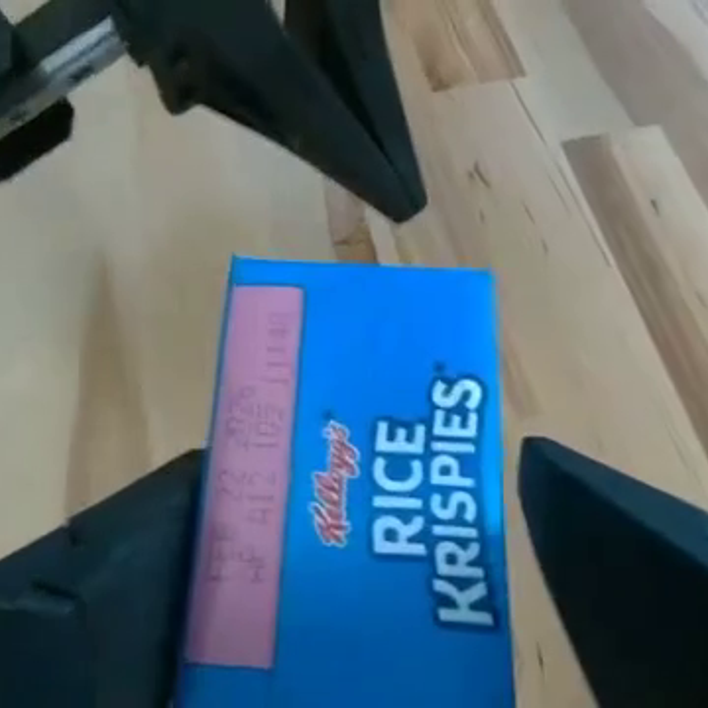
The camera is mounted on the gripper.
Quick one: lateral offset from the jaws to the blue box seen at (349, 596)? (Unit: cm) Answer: I'd say 0.5 centimeters to the left.
